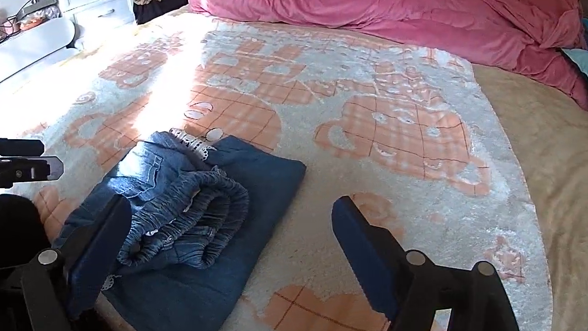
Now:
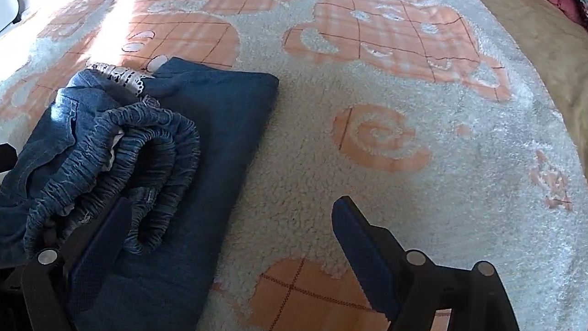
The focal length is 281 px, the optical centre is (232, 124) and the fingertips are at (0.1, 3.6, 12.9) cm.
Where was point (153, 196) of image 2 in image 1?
[213, 233]
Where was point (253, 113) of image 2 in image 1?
[285, 189]
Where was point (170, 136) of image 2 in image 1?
[229, 196]
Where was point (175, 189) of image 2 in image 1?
[228, 231]
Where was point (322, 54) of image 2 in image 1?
[342, 150]
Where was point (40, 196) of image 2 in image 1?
[136, 219]
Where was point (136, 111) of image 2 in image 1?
[213, 177]
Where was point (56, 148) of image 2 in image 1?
[138, 187]
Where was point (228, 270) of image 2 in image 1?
[253, 288]
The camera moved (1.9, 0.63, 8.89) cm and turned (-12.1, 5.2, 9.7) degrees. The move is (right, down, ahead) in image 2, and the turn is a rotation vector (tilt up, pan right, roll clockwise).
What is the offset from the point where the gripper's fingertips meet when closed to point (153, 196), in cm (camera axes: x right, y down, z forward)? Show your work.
Same point in image 1: (213, 233)
Lens distortion: too large to triangulate
Estimated depth ~ 14.8 cm
Right of the camera ~ -4.4 cm
Down from the camera ~ 4.0 cm
From the fingertips = (right, down, depth) - fingertips = (-4.4, 4.0, 14.8) - (0.1, 3.6, 12.9) = (-4.5, 0.4, 1.9) cm
Between the fingers? no
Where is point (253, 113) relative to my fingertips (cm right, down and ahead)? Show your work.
Same point in image 1: (285, 189)
Lens distortion: too large to triangulate
Estimated depth ~ 20.0 cm
Right of the camera = (x - centre x) * depth / focal length = (253 - 232) * 20.0 / 281 = 1.5 cm
Down from the camera = (y - centre y) * depth / focal length = (113 - 124) * 20.0 / 281 = -0.8 cm
From the fingertips = (right, down, depth) - fingertips = (1.5, -0.8, 20.0) - (0.1, 3.6, 12.9) = (1.4, -4.4, 7.1) cm
Between the fingers? no
